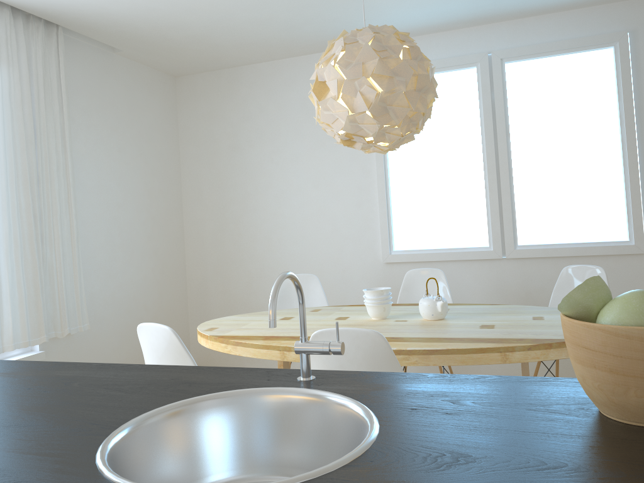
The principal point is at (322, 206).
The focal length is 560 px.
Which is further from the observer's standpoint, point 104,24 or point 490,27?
point 490,27

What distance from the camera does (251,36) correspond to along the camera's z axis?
13.9 ft

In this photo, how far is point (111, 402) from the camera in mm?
1003

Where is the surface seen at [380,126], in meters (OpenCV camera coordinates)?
(0.27, -0.37, 2.59)

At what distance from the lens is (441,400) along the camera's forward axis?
0.91 m

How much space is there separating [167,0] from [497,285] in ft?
10.1

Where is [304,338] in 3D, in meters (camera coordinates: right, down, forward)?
(-0.03, 0.25, 1.08)

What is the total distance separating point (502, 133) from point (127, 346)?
333 cm

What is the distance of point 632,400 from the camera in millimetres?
733

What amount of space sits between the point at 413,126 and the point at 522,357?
1.15m

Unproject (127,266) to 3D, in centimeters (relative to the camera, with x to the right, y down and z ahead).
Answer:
(-154, 48, 441)

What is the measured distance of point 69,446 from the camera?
31.7 inches

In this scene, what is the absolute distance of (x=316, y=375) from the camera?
110 cm

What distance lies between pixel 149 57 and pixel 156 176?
1.00 m

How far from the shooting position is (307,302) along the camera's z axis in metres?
3.89

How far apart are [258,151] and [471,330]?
2925 millimetres

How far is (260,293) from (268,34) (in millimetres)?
2190

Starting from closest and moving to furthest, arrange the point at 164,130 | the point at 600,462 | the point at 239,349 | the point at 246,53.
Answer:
the point at 600,462, the point at 239,349, the point at 246,53, the point at 164,130

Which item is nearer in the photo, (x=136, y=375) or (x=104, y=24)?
(x=136, y=375)

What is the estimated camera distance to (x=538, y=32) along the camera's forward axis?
4173mm

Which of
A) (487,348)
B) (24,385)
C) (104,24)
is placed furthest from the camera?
(104,24)

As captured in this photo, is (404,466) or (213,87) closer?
(404,466)

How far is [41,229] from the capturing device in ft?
11.6
